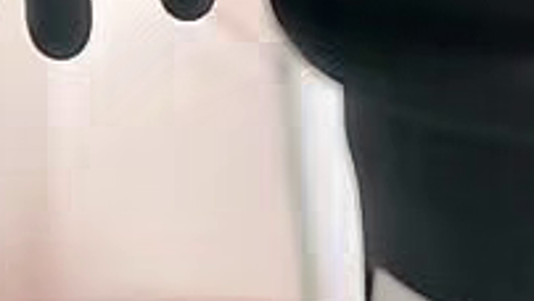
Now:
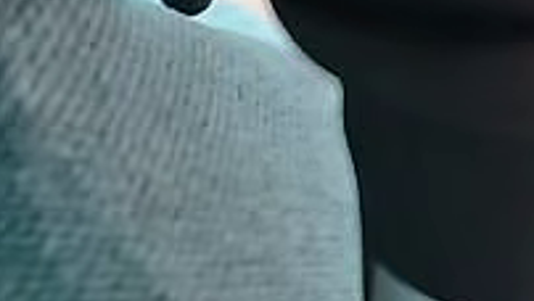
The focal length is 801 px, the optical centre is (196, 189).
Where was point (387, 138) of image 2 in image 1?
on the gripper
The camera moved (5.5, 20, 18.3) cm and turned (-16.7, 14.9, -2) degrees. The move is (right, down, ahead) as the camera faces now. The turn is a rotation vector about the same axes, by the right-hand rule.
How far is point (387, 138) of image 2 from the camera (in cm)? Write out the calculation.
In image 1: it moves with the camera, so can't triangulate
Depth by eye ≈ 7.3 cm
